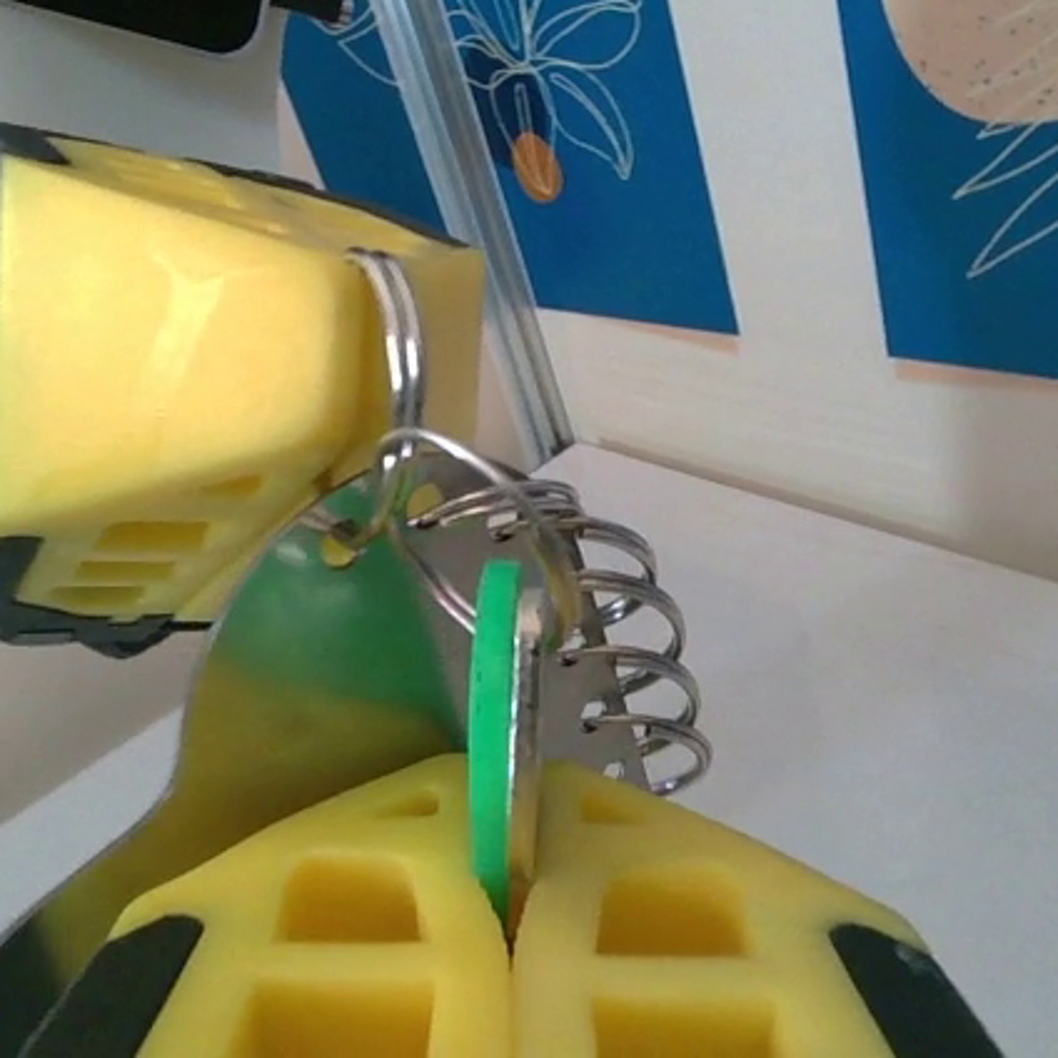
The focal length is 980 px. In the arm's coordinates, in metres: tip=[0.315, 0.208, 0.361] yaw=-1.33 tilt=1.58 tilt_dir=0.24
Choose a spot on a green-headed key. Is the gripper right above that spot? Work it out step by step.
Green-headed key: at (497, 672)
Going straight down, the gripper lands at: (515, 809)
Gap right in the picture ~ 0.007 m
Gap up in the picture ~ -0.014 m (measured in the arm's xy plane; from this camera angle, the point appears above the landing spot)
Picture right, in the arm's axes = (cos(yaw), sin(yaw)) = (cos(-1.33), sin(-1.33)) = (0.238, -0.971)
Picture up, in the arm's axes = (-sin(yaw), cos(yaw)) = (0.971, 0.238)
Move = gap right * picture right + gap up * picture up = 0.007 * (0.238, -0.971) + (-0.014) * (0.971, 0.238) = (-0.012, -0.010) m
Target = tip + move = (0.315, 0.208) + (-0.012, -0.010) = (0.303, 0.198) m
Length of the move = sqrt((-0.012)**2 + (-0.010)**2) = 0.016 m
Lined up (within 0.02 m)? 0.016 < 0.02, so yes
